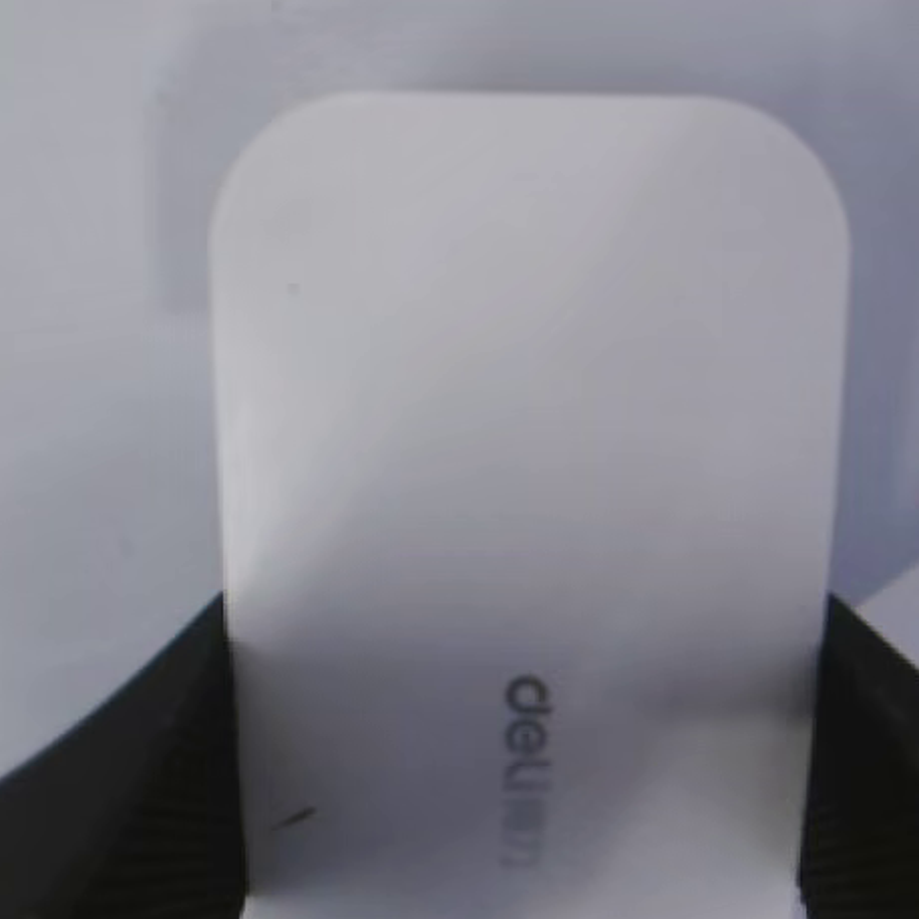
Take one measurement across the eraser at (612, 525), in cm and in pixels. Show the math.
Actual size: about 6.1 cm
Edge pixels: (222, 525), (831, 525)
Size in pixels = 831 - 222 = 609 px
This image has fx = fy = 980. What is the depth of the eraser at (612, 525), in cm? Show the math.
Depth = focal length * actual size / size in pixels = 980 * 6.1 / 609 = 9.8 cm
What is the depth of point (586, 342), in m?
0.096
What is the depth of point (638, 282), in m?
0.095
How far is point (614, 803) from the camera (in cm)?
10.6
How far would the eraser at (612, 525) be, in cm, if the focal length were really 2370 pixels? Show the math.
Depth = focal length * actual size / size in pixels = 2370 * 6.1 / 609 = 23.7 cm
